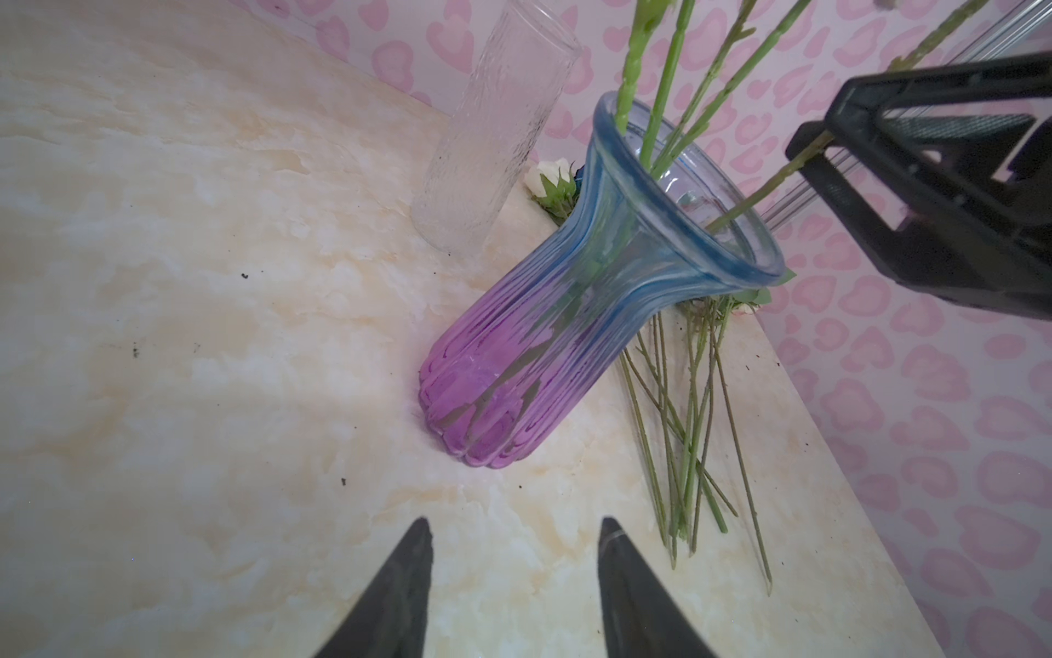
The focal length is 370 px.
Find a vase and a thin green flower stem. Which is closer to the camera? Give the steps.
Vase: pixel (633, 256), depth: about 14.3 cm
Thin green flower stem: pixel (736, 451), depth: about 46.8 cm
Depths: 14.3 < 46.8
Answer: vase
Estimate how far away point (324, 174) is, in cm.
35.2
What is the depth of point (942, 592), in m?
0.532
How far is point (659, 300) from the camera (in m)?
0.162
